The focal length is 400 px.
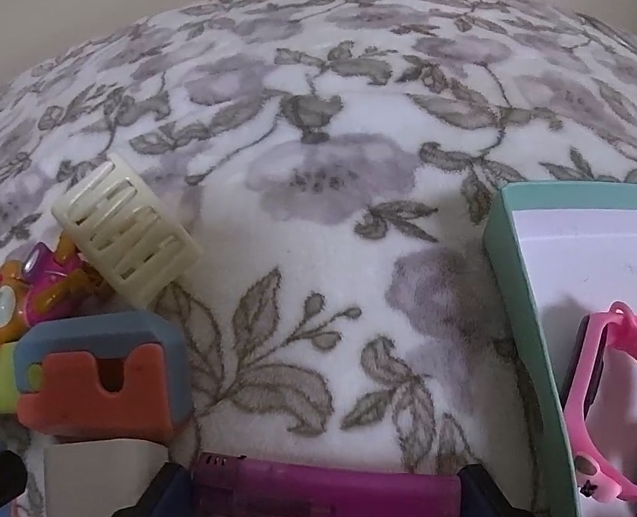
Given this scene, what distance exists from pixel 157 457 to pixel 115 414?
2.0 cm

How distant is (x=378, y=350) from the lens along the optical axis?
5.14 inches

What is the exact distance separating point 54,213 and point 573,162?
0.739 ft

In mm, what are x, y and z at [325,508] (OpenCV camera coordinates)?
(2, 67, 94)

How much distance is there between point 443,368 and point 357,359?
0.029 m

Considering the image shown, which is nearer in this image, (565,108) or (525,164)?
(525,164)

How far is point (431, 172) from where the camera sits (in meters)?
0.173

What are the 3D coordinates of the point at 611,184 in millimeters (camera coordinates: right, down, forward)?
(110, -36, 125)

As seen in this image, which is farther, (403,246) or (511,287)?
(403,246)

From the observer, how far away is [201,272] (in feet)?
0.513

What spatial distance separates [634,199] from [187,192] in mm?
196

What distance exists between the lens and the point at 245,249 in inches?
6.28

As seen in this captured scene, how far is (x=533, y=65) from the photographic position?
8.95 inches

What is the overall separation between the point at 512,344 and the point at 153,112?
234 mm

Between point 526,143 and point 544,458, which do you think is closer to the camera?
point 544,458

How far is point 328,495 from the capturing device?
0.314 feet

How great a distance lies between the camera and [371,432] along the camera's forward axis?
0.116m

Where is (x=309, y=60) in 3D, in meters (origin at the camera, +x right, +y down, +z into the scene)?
(-0.006, -0.130, 0.240)

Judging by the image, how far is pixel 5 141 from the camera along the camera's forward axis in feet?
0.911

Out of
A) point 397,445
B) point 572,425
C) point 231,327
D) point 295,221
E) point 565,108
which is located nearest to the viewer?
point 572,425

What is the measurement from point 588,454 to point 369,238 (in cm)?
10.8

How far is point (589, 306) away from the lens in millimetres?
128

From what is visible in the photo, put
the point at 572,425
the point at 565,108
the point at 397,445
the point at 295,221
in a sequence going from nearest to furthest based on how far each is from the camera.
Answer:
the point at 572,425, the point at 397,445, the point at 295,221, the point at 565,108
